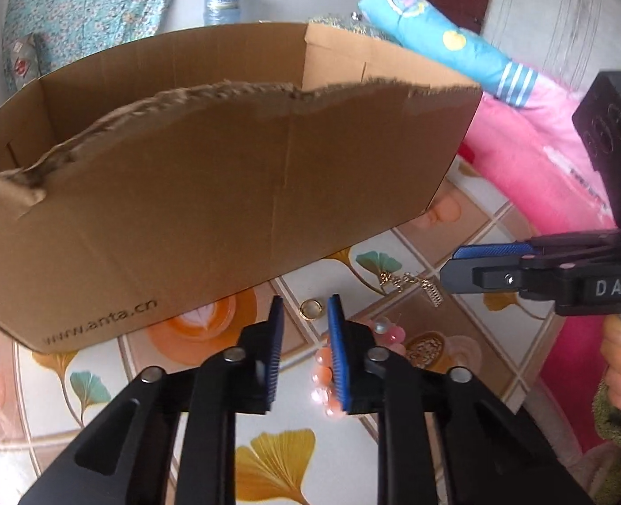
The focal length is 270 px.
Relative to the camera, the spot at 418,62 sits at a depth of 15.3 centimeters.
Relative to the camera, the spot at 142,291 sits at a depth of 10.4 centimeters.
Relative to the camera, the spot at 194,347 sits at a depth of 12.6 centimeters.
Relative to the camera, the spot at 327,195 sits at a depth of 12.3 centimeters.
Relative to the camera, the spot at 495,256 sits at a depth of 11.5 centimeters.
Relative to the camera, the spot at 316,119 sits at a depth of 8.5 centimeters.
